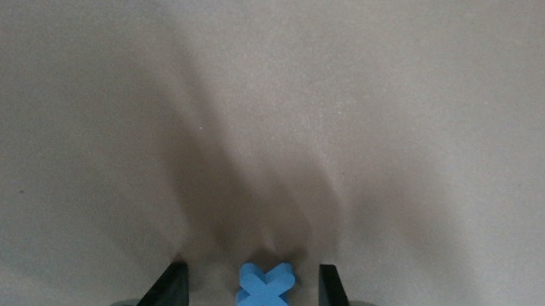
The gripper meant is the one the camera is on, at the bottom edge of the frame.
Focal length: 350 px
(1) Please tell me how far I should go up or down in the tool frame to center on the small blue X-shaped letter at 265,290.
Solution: 0.3 inches up
